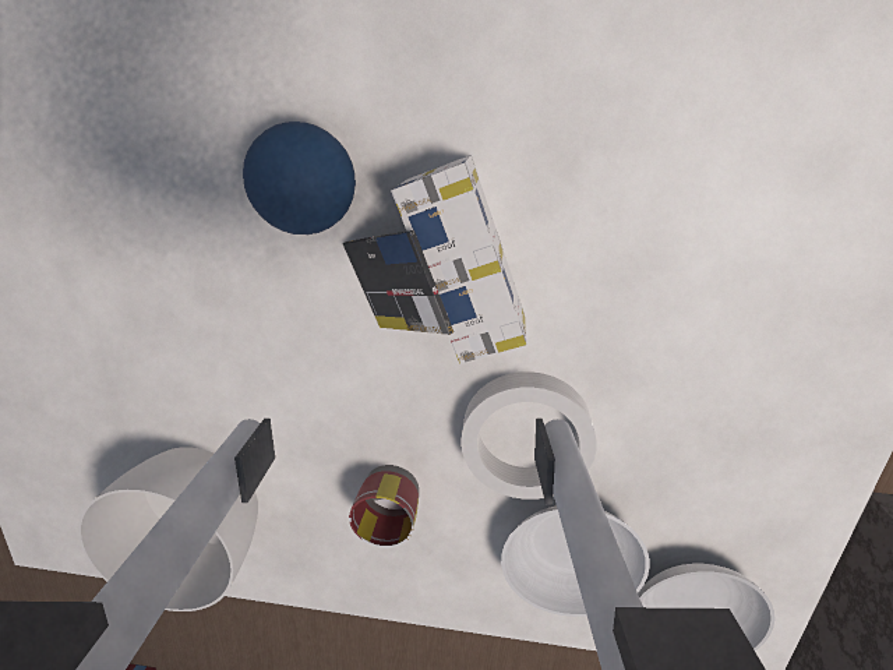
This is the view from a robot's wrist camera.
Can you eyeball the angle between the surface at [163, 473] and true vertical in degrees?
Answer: Approximately 5 degrees.
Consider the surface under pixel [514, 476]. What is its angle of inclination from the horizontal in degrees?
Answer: Approximately 89 degrees.
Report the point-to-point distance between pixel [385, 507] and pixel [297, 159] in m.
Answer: Approximately 0.302m.
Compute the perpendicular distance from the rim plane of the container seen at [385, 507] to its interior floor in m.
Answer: Approximately 0.040m.
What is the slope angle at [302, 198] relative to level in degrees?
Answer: Approximately 24 degrees.
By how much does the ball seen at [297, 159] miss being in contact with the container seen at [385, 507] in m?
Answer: Approximately 0.204m.
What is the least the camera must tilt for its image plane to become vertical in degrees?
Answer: Approximately 65 degrees.
